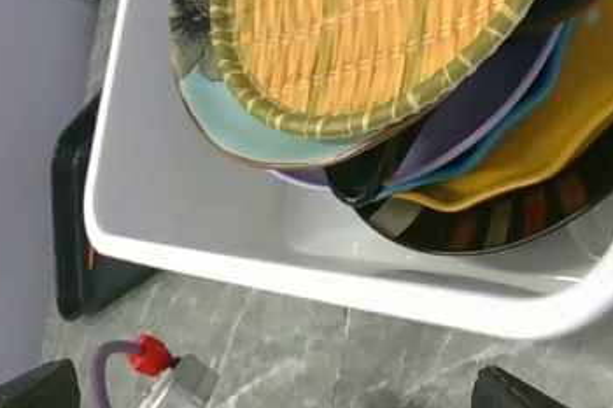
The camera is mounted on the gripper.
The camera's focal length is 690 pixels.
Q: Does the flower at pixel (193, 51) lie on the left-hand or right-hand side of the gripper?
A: The flower at pixel (193, 51) lies to the gripper's left.
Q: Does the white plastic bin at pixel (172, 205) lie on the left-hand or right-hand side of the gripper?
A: The white plastic bin at pixel (172, 205) lies to the gripper's left.
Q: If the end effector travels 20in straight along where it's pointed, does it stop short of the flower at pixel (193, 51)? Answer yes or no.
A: no
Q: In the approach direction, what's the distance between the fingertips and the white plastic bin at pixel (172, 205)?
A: Counting only the direction the gripper points, the white plastic bin at pixel (172, 205) is ahead of the jaw tips by 25.0cm.
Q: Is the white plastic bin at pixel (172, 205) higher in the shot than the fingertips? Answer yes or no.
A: Yes.
